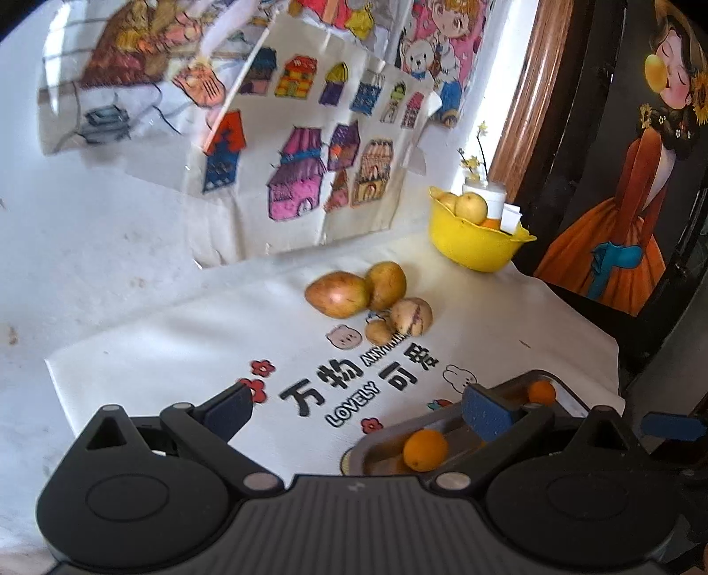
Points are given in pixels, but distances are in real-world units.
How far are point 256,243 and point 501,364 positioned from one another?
0.327 metres

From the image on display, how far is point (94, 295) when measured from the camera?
0.767ft

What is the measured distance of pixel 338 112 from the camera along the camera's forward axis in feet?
1.082

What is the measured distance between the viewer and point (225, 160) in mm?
272

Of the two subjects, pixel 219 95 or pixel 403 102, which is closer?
pixel 219 95

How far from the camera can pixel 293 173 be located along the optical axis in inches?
13.48

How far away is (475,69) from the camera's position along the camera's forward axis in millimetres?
487

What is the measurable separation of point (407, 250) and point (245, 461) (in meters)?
0.541

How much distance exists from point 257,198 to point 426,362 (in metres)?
0.255

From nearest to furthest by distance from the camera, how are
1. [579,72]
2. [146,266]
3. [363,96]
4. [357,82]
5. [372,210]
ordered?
[146,266] < [357,82] < [363,96] < [372,210] < [579,72]

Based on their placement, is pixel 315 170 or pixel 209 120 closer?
pixel 209 120

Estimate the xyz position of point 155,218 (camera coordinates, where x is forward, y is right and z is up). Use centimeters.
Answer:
(25.1, -18.5, 8.1)

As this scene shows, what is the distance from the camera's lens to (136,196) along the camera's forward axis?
0.225 m

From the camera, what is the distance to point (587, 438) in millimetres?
65

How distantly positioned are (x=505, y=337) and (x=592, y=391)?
0.159 m

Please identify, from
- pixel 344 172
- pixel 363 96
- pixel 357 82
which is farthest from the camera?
pixel 344 172

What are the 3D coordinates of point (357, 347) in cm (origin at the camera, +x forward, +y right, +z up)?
(34.2, 0.0, -4.2)

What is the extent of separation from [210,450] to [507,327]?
0.466m

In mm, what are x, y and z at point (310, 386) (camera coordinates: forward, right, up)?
(284, -41, -71)

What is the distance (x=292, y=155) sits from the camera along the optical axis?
0.326m

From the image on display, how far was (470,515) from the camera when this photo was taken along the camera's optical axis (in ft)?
0.157

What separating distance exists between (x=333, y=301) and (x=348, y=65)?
0.267 metres

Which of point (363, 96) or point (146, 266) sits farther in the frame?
point (363, 96)
